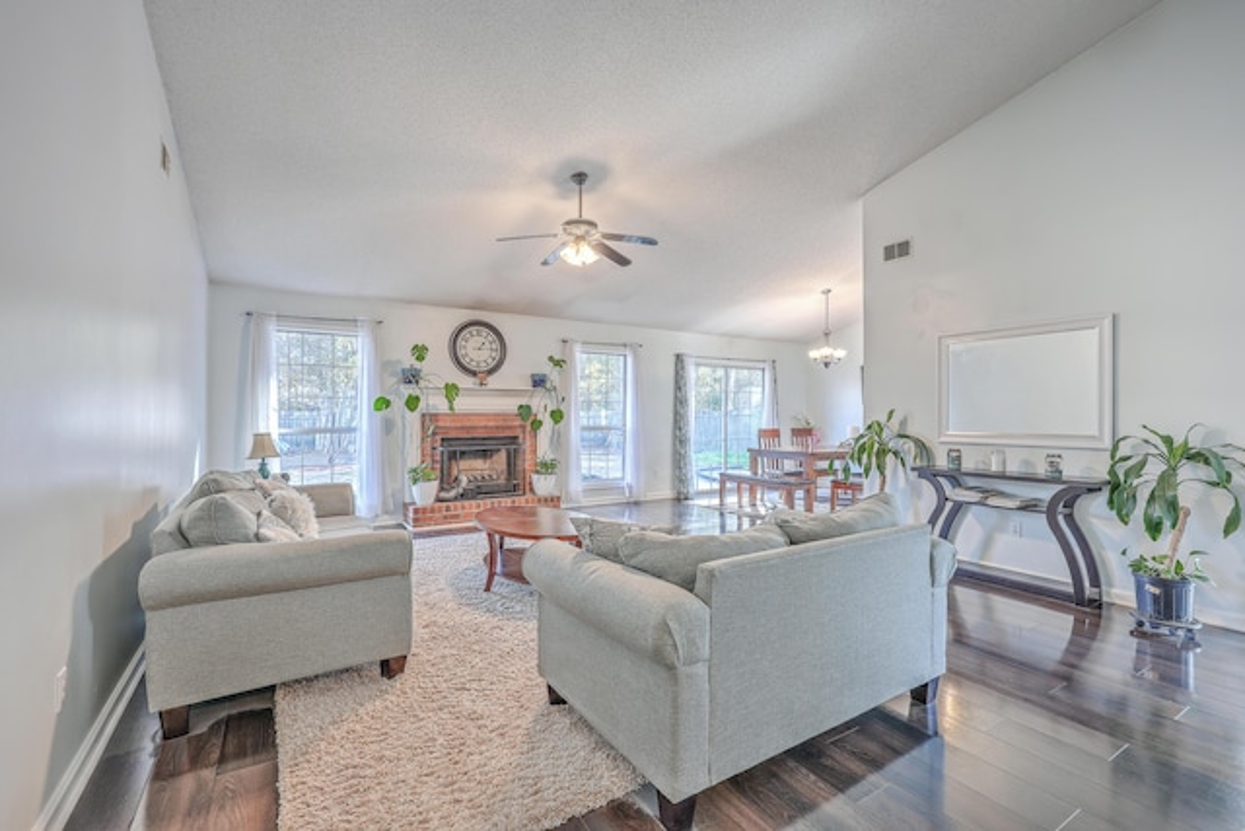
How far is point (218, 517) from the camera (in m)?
2.44
